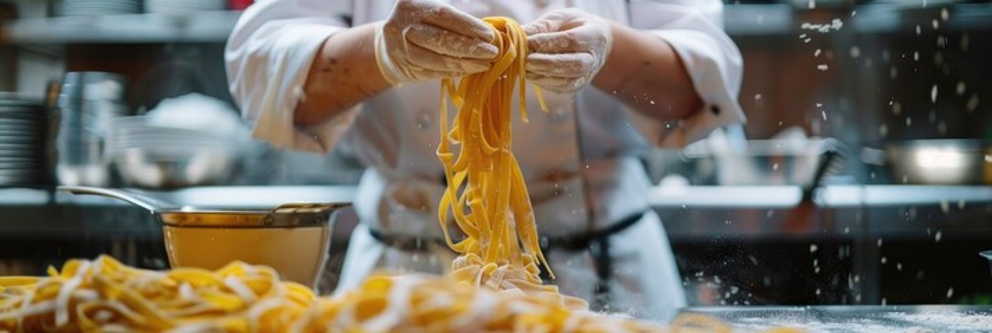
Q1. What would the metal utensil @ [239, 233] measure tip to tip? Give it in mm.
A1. That's around 270 millimeters.

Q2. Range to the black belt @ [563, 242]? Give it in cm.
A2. 229.2 centimeters from the camera.

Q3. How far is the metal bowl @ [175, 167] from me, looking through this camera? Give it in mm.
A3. Maybe 3091 millimeters.

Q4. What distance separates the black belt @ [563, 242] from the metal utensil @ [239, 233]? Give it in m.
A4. I'd say 0.791 meters.

